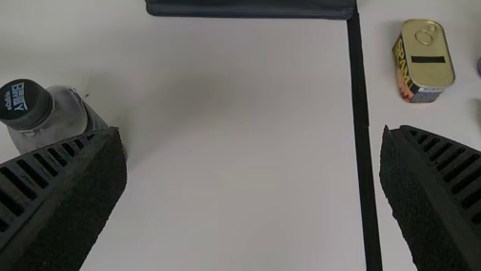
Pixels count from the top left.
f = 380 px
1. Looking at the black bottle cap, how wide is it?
41 millimetres
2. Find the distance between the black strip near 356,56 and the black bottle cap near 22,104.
388 millimetres
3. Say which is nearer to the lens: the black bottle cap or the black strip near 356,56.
The black bottle cap
